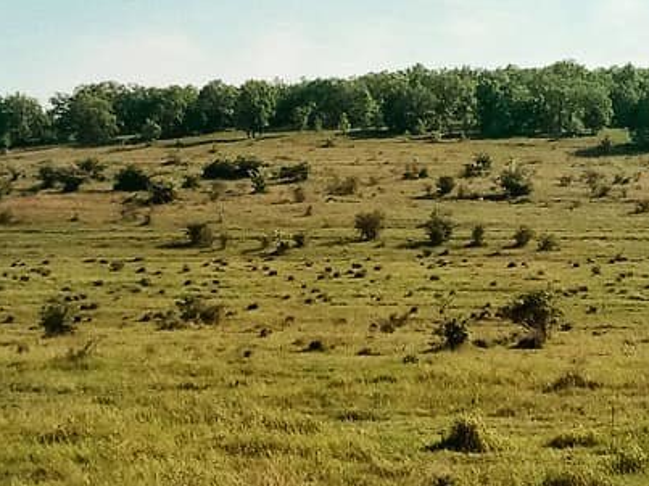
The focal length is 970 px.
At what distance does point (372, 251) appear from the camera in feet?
263

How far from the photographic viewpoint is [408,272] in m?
67.6

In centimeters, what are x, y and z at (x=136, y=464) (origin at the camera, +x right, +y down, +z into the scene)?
(-329, 397, 1877)

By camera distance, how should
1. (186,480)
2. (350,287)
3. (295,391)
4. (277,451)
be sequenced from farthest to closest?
(350,287) > (295,391) > (277,451) > (186,480)

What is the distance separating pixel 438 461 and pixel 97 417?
29.8 ft

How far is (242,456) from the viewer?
64.3 feet

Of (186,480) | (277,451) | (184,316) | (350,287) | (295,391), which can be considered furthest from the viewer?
(350,287)

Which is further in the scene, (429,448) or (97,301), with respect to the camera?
(97,301)

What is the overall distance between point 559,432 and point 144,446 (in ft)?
28.6

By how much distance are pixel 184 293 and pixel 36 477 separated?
43.8 meters

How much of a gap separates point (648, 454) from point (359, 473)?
5.84m

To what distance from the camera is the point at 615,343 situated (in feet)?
128

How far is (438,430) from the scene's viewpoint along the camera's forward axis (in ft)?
73.3

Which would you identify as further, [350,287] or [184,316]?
[350,287]

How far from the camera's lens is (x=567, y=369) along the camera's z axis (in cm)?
3047

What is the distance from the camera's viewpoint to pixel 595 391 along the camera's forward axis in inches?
1062

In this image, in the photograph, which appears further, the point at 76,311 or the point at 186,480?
the point at 76,311

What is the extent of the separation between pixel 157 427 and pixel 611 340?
2340cm

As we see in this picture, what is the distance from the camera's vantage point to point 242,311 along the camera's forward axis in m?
54.4

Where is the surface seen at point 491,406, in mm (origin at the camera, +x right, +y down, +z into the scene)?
(4435, 4291, 25390)

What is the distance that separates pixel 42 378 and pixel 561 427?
1683cm

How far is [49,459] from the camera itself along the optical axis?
1983cm

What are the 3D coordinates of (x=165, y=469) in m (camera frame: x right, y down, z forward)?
(-2.66, 3.90, 17.92)
